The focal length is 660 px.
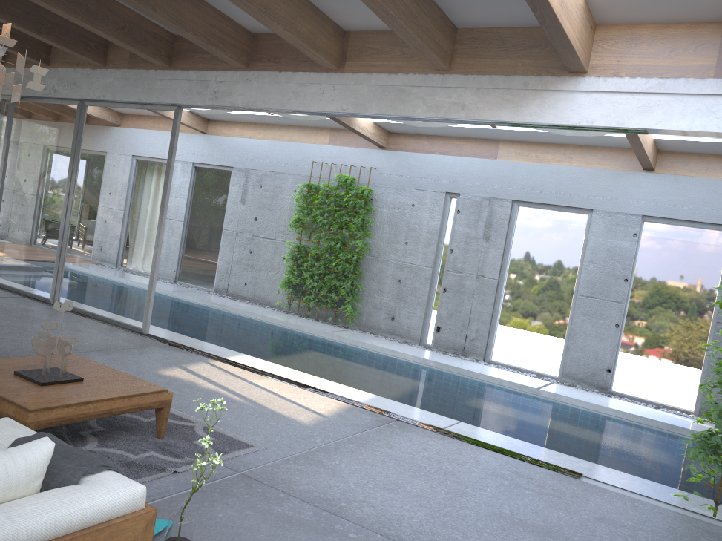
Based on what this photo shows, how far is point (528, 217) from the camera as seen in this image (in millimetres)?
9798

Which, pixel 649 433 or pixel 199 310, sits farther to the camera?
pixel 199 310

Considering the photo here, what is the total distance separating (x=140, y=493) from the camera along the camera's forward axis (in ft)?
8.17

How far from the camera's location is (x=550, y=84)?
5320 millimetres

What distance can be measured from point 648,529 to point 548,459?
1.24 m

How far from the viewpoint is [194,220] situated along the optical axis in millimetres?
13319

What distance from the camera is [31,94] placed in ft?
29.5

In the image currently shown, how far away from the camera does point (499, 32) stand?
5559 mm

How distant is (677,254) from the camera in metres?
8.75

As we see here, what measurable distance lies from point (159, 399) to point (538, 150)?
724cm

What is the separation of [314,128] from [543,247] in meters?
4.71

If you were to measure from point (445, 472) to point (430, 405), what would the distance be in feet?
7.25

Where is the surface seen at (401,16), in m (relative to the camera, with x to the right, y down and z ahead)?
(0.31, -1.90, 4.94)

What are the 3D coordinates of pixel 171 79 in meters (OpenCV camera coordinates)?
(-2.18, -2.21, 7.57)

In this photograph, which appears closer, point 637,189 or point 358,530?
point 358,530

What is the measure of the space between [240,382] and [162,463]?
2324mm

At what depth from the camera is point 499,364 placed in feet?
32.4

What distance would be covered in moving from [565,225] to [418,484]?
6.05 m

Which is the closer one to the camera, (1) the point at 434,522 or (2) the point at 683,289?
(1) the point at 434,522

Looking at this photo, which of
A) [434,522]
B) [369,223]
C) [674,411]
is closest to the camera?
[434,522]

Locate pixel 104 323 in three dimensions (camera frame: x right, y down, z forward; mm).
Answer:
(-3159, 658, 8067)

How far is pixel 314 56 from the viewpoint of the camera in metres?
6.12

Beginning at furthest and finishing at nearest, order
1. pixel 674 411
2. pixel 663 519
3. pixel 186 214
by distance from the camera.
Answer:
pixel 186 214
pixel 674 411
pixel 663 519
